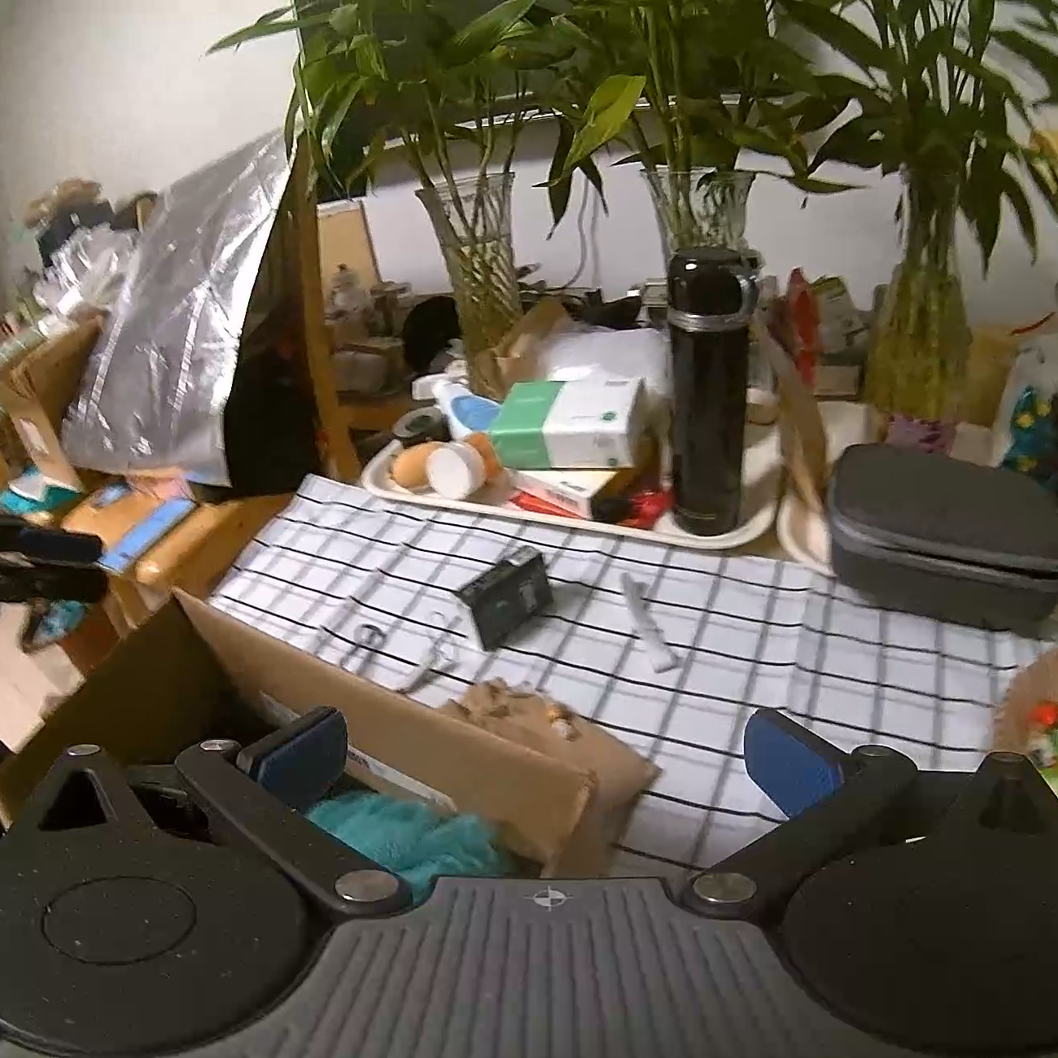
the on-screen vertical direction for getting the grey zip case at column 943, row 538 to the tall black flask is up
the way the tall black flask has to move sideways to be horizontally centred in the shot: left.
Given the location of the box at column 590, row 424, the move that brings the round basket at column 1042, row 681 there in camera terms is 31.4 cm left, 20.4 cm up and 19.5 cm forward.
